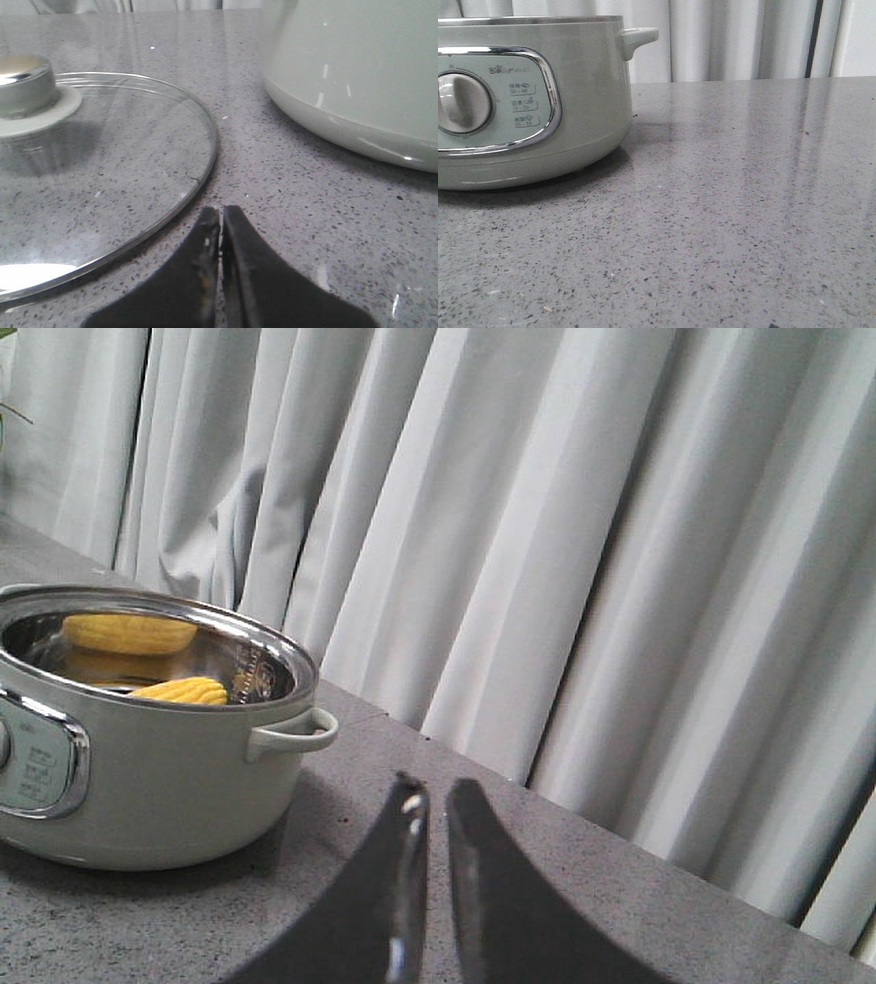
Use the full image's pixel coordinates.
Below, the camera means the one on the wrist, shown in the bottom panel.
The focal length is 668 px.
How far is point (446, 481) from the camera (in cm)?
82.3
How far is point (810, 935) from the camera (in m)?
0.678
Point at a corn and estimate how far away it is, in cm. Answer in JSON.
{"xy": [186, 690], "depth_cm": 54.5}
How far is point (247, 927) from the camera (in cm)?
44.5
